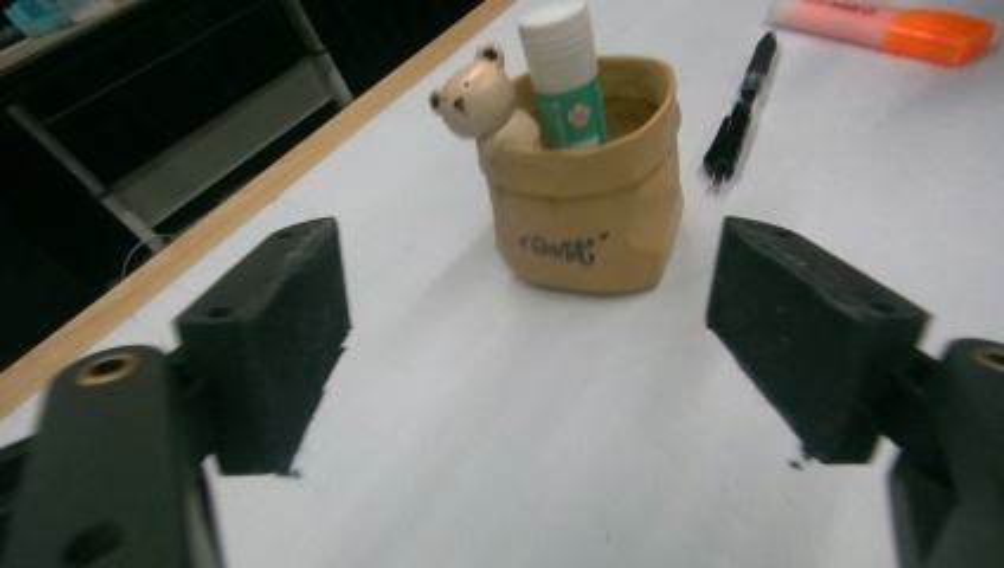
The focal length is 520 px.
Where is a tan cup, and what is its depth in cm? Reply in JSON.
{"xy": [588, 204], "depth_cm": 18.5}
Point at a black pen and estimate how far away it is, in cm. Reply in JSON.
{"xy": [725, 147], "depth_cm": 25.5}
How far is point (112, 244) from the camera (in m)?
1.390
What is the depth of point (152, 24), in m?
0.940
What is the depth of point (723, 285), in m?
0.106
